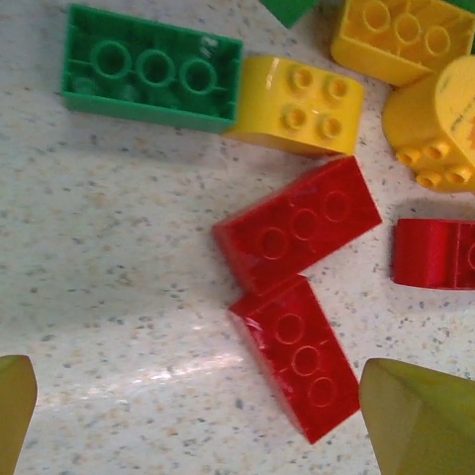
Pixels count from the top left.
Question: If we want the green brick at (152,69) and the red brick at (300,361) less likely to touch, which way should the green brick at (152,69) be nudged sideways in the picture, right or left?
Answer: left

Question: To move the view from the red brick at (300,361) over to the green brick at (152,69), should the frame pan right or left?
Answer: left

